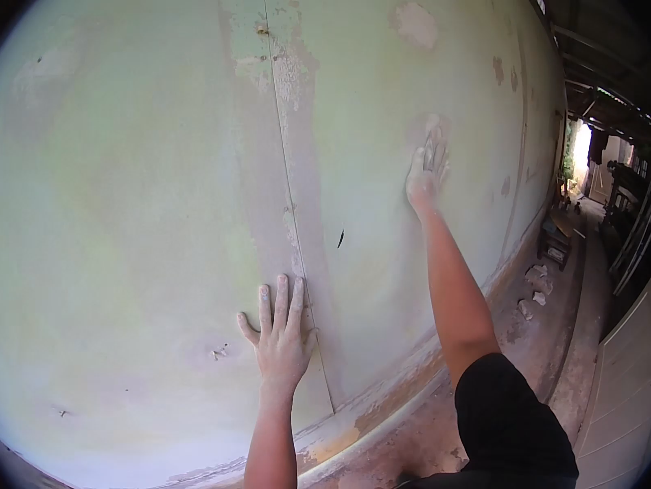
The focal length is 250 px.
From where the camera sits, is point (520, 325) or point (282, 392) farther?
point (520, 325)

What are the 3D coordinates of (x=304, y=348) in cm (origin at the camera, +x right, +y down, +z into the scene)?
(-3.5, 17.2, 39.2)

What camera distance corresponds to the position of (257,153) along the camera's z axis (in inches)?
10.96

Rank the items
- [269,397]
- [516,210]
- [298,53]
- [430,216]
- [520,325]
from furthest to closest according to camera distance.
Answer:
[520,325], [516,210], [430,216], [269,397], [298,53]

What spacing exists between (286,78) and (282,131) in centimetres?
7.2

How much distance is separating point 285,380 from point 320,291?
0.537 feet

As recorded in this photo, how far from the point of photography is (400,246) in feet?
1.672

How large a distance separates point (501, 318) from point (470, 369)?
203.5 cm

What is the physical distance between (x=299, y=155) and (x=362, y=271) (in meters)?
0.258

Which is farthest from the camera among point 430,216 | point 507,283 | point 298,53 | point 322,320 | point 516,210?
point 507,283

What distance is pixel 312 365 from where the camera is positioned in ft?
1.678

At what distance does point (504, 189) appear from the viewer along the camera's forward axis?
84.1 cm

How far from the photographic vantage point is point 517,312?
1.745 meters

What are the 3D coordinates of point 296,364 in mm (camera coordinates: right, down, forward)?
(-46, 189, 363)

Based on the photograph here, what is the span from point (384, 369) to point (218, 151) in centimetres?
78.1

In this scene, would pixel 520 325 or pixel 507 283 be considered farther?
pixel 507 283

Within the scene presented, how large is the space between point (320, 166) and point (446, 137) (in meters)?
0.321

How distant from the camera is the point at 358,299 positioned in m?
0.504

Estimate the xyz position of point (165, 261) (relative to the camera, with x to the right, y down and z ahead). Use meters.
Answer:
(-0.196, 0.020, 0.260)

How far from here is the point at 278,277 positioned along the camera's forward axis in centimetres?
36.4

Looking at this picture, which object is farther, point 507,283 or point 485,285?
point 507,283

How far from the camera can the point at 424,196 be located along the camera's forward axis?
1.340 feet

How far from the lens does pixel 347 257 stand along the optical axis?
1.426ft
